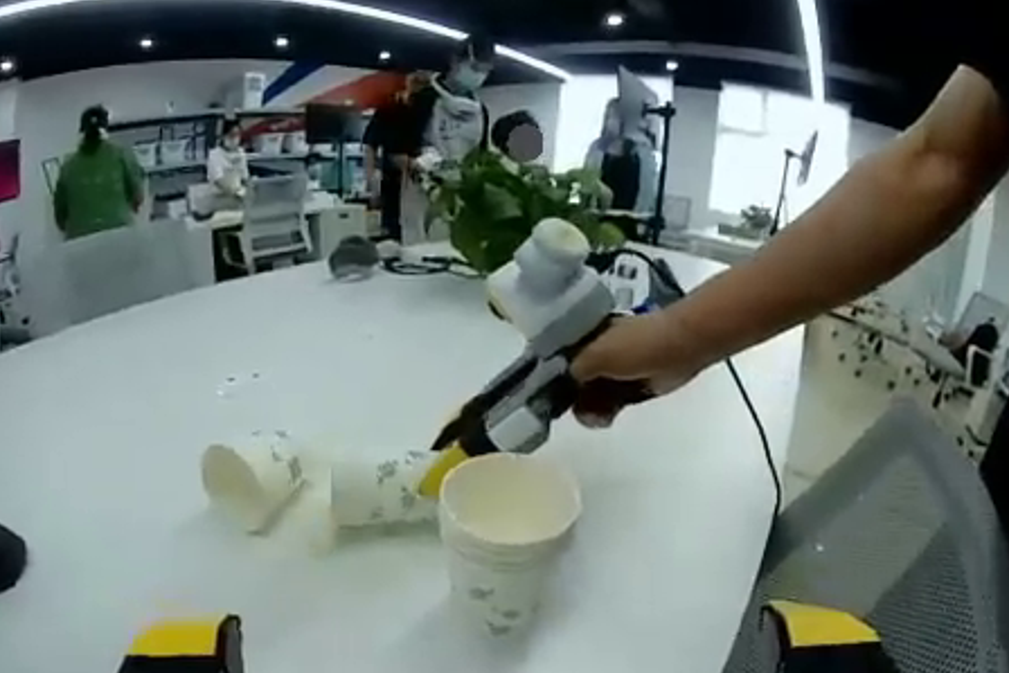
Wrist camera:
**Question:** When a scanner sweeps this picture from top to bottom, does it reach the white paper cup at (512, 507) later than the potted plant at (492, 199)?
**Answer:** yes

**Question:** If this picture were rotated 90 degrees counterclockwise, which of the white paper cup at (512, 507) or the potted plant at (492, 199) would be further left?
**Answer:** the potted plant

